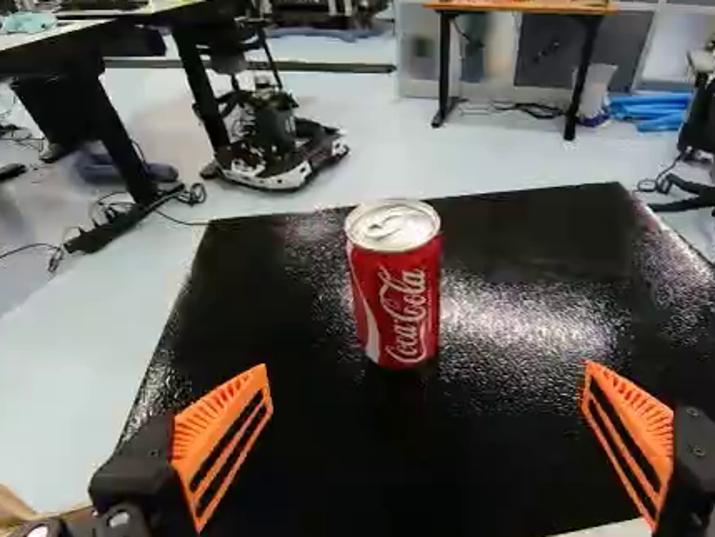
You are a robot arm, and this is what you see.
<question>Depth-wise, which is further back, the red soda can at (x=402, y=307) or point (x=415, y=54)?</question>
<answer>Point (x=415, y=54)</answer>
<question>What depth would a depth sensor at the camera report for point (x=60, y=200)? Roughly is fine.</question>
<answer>Approximately 2.3 m</answer>
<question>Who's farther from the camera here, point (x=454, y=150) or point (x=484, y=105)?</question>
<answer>Point (x=484, y=105)</answer>
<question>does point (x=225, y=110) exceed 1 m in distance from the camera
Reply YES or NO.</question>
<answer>YES</answer>
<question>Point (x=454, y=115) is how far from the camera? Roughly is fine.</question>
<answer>Approximately 2.8 m</answer>
